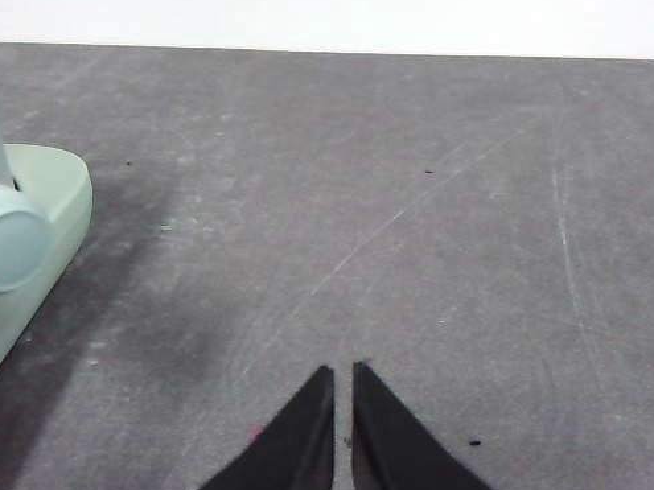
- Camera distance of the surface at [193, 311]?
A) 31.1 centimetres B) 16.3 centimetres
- A
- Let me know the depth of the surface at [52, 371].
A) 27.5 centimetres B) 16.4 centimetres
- A
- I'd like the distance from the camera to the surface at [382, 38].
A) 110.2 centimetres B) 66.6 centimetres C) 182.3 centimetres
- B
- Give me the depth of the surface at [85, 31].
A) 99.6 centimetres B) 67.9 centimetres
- B
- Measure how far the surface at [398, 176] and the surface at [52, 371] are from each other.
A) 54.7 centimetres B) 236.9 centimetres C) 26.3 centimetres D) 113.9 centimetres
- C
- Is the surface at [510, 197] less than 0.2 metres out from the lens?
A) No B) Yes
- A
